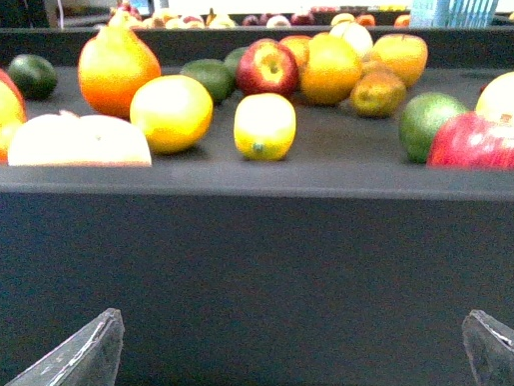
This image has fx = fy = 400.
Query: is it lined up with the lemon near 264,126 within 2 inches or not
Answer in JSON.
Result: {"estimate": true}
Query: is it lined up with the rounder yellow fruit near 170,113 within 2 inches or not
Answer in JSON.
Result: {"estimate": false}
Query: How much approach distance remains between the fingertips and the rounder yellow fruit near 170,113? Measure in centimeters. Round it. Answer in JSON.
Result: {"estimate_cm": 29}
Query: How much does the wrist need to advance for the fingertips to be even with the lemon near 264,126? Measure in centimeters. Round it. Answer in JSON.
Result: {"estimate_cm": 27}
